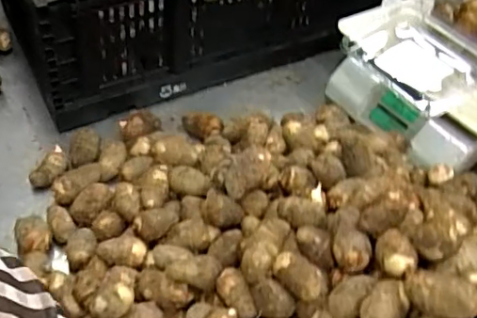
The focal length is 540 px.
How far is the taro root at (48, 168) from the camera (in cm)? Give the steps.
Opposite edges: (65, 152), (31, 187)
True size ≈ 6.7 cm
Size in the image = sqrt((65 - 31)^2 + (187 - 152)^2) = 49 px
Depth = focal length * true size / size in the image = 540 * 6.7 / 49 = 73.8 cm
